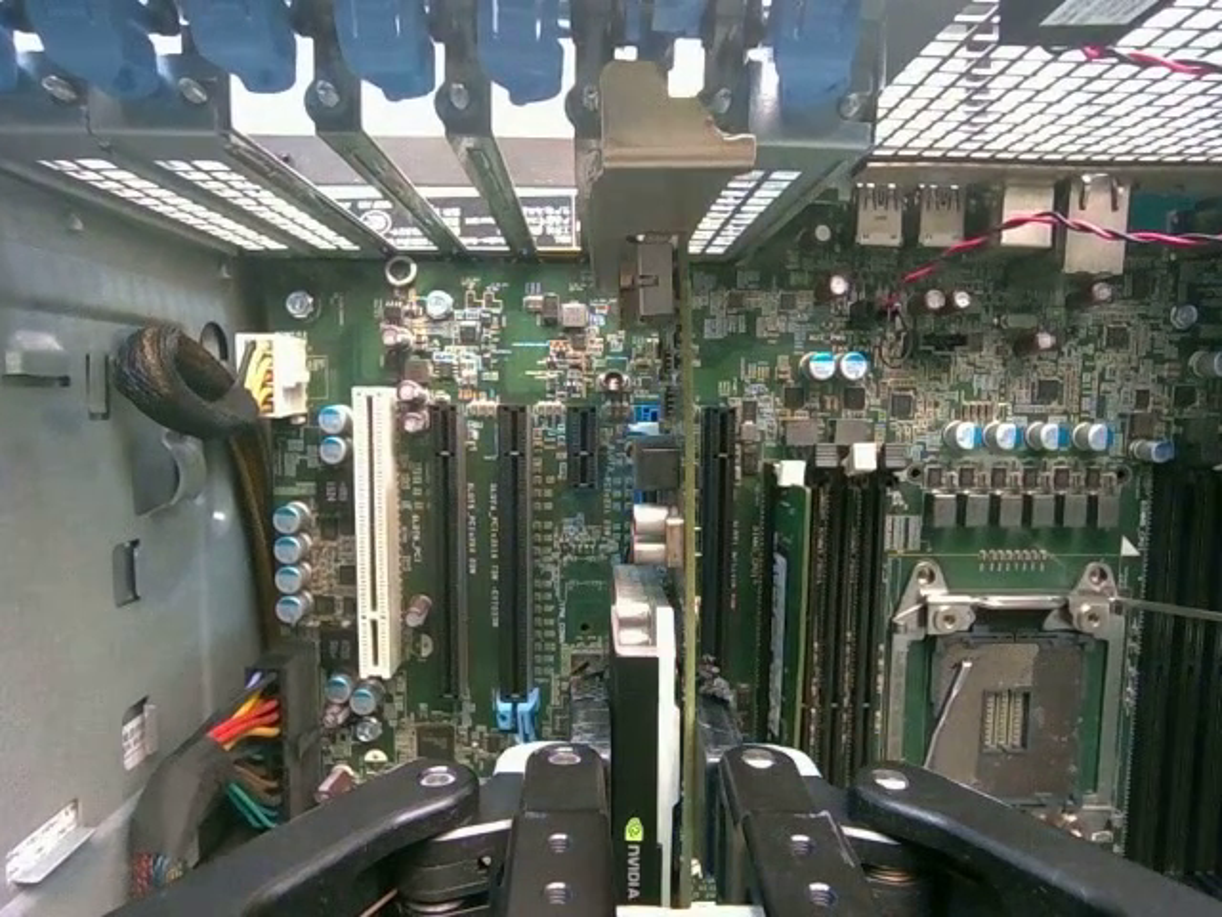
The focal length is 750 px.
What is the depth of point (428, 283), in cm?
22.5
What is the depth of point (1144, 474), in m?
0.235
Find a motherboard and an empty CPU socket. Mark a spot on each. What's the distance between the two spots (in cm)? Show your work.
Motherboard: at (573, 381), depth: about 22.9 cm
Empty CPU socket: at (1005, 707), depth: about 24.0 cm
Offset in the image plane: about 17.3 cm
Depth offset = 24.0 - 22.9 = 1.1 cm
Total distance = sqrt(offset in the image plane^2 + depth offset^2) = sqrt(17.3^2 + 1.1^2) = 17.3 cm
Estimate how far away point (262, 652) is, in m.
0.237
